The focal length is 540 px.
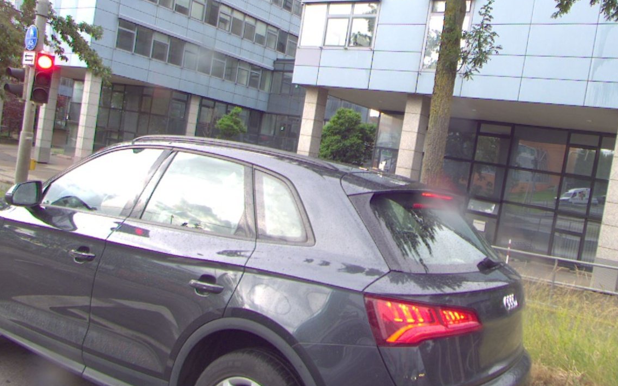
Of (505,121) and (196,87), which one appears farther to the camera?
(196,87)

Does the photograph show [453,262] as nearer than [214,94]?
Yes

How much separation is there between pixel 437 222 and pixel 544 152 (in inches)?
845

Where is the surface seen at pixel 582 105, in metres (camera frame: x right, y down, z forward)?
(8.34, -2.58, 15.77)

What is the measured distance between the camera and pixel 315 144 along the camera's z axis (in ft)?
76.3

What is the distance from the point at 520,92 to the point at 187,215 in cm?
1586

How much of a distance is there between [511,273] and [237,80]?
134 feet

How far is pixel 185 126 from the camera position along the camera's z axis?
39.6m

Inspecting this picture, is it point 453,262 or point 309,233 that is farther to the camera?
point 453,262

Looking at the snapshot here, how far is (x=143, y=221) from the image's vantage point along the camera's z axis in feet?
10.2

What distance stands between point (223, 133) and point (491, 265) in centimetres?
3577

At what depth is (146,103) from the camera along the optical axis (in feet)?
142

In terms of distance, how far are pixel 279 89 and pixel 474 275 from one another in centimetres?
4435

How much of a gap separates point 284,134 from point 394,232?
1800 inches

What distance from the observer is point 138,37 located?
132 ft

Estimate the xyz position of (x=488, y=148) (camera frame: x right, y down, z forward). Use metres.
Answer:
(8.78, -2.09, 25.67)

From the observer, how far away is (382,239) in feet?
7.51

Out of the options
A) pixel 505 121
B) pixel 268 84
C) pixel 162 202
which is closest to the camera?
pixel 162 202

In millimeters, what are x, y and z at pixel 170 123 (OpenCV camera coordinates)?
(-9588, -4655, 38730)

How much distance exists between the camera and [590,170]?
2465 centimetres

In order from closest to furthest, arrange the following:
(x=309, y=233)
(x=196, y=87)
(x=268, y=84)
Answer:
(x=309, y=233) < (x=196, y=87) < (x=268, y=84)

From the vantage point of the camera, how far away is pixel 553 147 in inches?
873

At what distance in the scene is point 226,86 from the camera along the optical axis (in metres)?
41.3
